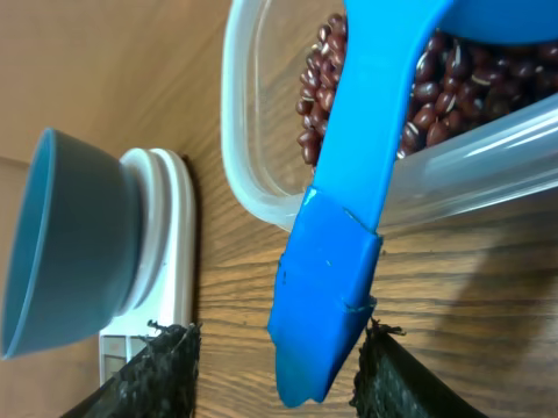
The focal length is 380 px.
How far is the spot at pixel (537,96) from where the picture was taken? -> 8.4 centimeters
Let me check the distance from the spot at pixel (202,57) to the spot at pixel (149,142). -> 11.8 centimeters
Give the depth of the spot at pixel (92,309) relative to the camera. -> 24.7 centimeters
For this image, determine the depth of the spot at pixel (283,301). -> 8.3 centimeters
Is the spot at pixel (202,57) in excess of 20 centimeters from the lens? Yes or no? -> Yes
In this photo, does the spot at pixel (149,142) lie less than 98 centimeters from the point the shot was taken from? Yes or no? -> Yes
